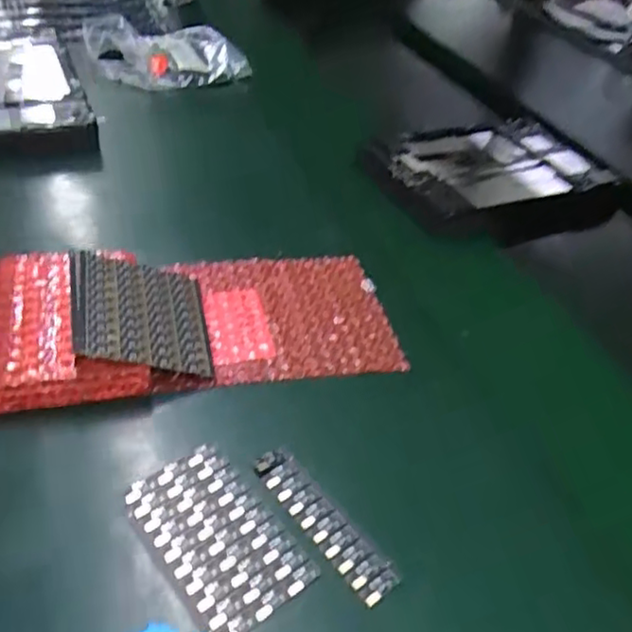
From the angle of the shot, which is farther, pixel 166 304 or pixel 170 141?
pixel 170 141

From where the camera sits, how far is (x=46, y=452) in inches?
15.11

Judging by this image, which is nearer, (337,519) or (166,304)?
(337,519)

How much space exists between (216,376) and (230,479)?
0.08m

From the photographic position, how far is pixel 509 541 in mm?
856

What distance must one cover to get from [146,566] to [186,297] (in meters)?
0.21

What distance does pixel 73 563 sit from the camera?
338mm

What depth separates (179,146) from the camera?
86.1 centimetres

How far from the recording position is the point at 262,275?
0.51m

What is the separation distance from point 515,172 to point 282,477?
1.430ft

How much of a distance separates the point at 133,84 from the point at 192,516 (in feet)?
1.77

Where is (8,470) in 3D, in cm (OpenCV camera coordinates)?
(-17.2, 8.6, 37.0)

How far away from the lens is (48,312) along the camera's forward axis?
42.3 centimetres

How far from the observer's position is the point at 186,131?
0.83 metres

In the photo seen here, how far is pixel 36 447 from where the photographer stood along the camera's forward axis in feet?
1.26

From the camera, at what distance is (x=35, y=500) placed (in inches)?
14.13

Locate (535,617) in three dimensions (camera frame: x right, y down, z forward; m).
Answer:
(0.260, 0.357, 0.827)

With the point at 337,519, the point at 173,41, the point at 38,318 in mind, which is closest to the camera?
the point at 337,519

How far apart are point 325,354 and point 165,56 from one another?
1.671ft

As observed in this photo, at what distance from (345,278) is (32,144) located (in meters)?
0.33

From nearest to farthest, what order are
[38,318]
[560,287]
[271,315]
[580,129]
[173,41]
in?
[38,318] < [271,315] < [560,287] < [173,41] < [580,129]

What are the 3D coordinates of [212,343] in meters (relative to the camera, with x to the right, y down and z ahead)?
(-0.071, 0.019, 0.453)

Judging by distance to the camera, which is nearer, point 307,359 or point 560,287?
point 307,359
